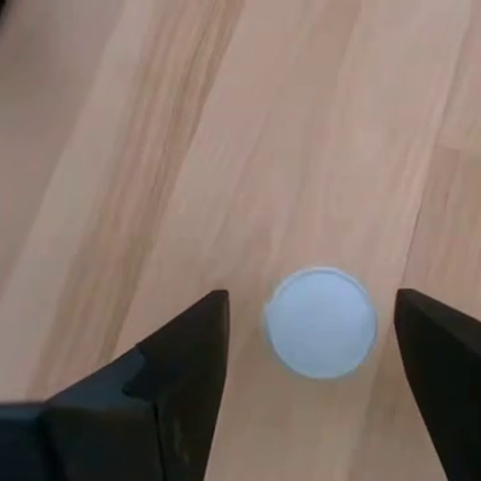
Would a 40 millimeters slot accommodate the white cap widthwise?
Answer:
yes
Depth to the white cap, please.
Answer:
around 100 millimeters
